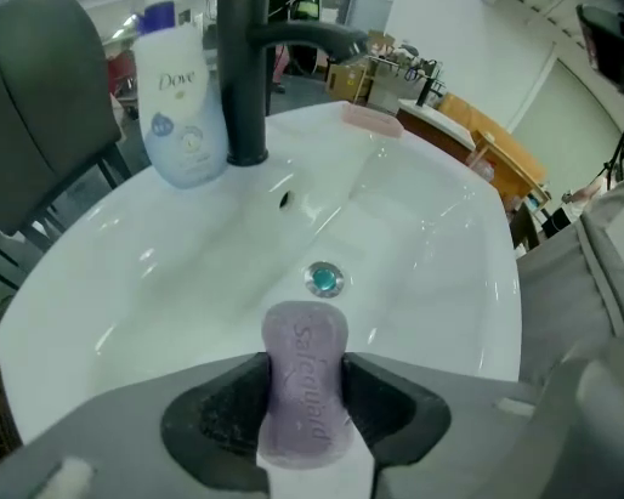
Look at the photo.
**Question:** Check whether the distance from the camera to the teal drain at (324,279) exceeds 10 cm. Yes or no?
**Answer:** yes

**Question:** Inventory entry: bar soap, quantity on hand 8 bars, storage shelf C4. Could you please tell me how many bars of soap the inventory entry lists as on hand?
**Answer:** The inventory entry lists 8 bars of soap on hand.

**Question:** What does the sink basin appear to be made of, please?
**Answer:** Glossy white ceramic

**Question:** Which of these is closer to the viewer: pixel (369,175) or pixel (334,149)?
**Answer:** pixel (334,149)

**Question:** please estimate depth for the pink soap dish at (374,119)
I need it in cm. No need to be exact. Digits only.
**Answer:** 32

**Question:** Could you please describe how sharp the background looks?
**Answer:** Somewhat soft and blurry

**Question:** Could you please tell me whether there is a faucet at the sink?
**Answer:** Yes, there is a dark faucet at the sink.

